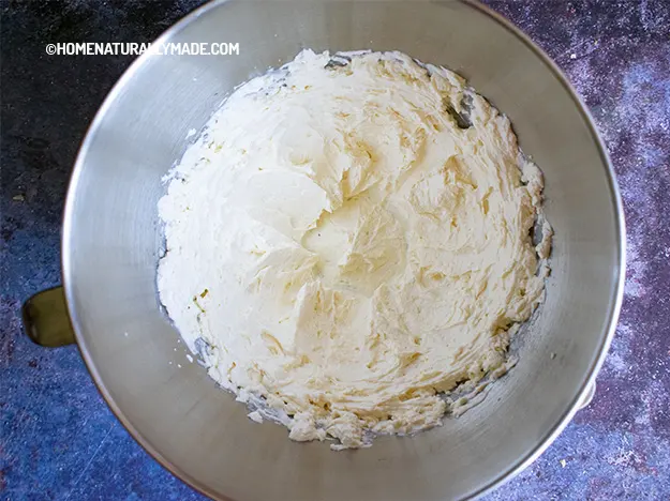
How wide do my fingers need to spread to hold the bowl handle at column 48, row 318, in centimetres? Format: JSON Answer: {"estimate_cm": 2.5}
